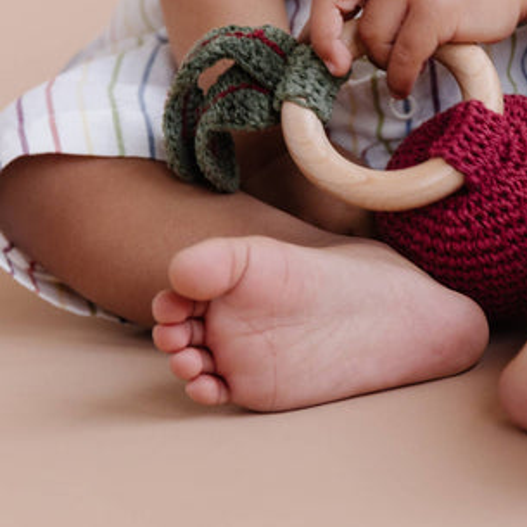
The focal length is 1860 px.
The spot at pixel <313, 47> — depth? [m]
about 0.646 meters

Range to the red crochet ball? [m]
about 0.626 meters

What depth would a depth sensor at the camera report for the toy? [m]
about 0.620 meters

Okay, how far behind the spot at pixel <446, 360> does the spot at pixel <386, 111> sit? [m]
about 0.128 meters

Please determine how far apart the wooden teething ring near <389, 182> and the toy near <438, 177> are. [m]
about 0.016 meters

